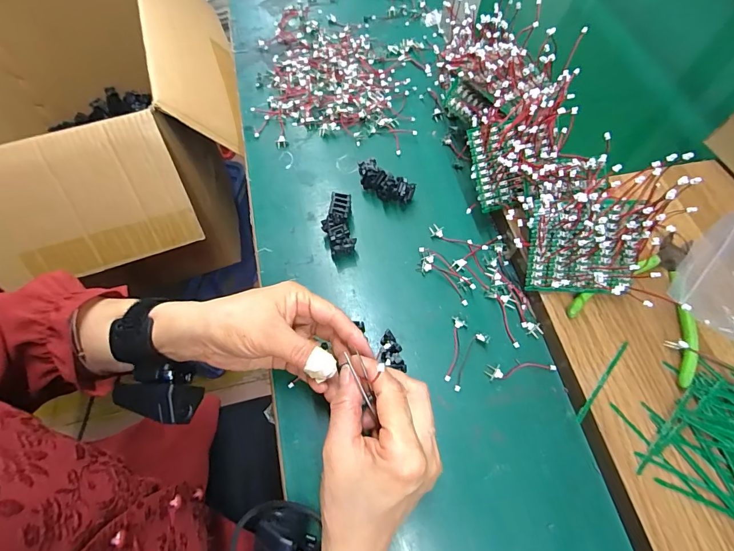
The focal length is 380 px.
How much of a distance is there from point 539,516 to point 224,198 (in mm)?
696

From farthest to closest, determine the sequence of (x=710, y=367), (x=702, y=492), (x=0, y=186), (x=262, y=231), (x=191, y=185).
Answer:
(x=191, y=185), (x=0, y=186), (x=262, y=231), (x=710, y=367), (x=702, y=492)

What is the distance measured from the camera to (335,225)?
0.39 metres

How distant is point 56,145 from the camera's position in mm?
463

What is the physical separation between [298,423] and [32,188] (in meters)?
0.44

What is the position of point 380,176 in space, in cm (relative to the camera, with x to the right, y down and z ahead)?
(1.4, -10.7, 41.9)

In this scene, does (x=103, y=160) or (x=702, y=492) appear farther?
(x=103, y=160)

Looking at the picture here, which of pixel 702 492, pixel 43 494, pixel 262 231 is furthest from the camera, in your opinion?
pixel 262 231

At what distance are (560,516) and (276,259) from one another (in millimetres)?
337

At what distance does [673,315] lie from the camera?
0.34 m

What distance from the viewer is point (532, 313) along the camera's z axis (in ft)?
1.22

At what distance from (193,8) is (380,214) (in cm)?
61.9

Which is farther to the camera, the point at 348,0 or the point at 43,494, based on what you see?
the point at 348,0

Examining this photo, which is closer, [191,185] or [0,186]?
[0,186]

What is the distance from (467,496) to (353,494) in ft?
0.44

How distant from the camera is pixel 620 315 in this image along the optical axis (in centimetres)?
34.6

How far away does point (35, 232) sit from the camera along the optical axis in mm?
483

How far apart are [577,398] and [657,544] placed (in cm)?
10.4

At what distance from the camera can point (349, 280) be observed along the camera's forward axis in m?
0.39

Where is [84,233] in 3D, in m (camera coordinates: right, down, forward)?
(-0.365, -0.054, 0.498)

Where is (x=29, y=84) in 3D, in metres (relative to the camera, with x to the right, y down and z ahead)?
(-0.734, -0.414, 0.837)

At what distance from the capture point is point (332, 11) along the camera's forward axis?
593mm

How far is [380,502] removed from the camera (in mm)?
219
